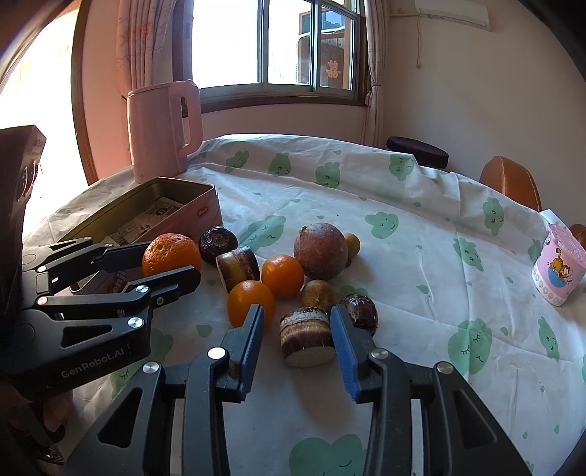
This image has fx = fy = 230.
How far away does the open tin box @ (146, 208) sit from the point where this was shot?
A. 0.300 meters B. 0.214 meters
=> A.
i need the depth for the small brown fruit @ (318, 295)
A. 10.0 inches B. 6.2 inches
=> B.
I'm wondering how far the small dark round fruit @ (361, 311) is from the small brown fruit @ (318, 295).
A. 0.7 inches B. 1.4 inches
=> B.
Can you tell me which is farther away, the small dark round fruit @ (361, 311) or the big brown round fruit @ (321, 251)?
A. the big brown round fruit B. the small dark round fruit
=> A.
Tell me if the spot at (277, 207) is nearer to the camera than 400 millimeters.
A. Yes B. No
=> A.
